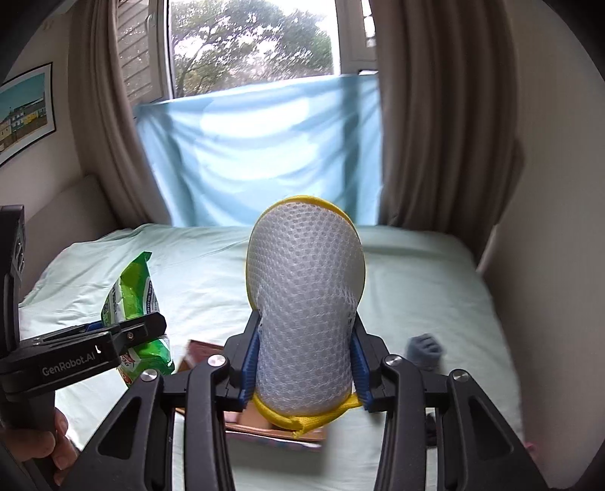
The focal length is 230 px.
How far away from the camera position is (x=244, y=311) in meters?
0.64

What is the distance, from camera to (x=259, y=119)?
0.88 metres

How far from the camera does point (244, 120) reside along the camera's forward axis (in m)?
0.88

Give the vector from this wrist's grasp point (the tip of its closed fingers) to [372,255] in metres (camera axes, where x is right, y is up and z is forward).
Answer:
(0.233, 0.044, 0.627)

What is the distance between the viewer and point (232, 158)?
101.3cm

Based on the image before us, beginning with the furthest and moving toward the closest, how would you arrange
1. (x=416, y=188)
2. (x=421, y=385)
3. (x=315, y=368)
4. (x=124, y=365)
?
(x=416, y=188), (x=124, y=365), (x=315, y=368), (x=421, y=385)

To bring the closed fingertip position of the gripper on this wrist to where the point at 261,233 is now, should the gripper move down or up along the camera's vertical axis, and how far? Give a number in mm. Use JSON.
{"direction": "up", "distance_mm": 49}

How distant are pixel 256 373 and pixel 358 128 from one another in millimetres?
995

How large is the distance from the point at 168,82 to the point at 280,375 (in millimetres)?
1348

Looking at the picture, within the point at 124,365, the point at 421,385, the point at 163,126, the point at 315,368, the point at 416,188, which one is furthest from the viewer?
the point at 163,126

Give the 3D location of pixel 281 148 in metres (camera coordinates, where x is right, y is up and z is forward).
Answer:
(-0.094, 0.488, 0.956)

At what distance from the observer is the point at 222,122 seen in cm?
89.5

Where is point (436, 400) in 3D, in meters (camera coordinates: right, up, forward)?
(0.049, -0.052, 0.062)

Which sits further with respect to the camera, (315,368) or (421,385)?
(315,368)

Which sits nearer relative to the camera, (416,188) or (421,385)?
(421,385)

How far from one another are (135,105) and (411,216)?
1.49 m

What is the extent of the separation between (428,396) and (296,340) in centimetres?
5.6

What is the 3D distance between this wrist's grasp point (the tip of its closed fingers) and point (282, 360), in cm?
4.6

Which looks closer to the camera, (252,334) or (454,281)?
(252,334)

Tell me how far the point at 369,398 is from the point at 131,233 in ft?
4.35

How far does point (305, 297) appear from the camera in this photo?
3.58 inches

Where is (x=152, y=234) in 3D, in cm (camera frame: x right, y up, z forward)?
(-76.1, 12.0, 100.1)

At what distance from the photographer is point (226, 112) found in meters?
0.86

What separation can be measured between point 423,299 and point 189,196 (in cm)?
123.8

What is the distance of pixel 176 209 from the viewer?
4.037 feet

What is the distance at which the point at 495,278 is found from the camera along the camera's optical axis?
71.3 centimetres

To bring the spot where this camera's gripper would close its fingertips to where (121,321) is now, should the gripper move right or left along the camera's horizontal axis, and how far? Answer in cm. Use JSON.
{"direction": "left", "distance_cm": 13.7}
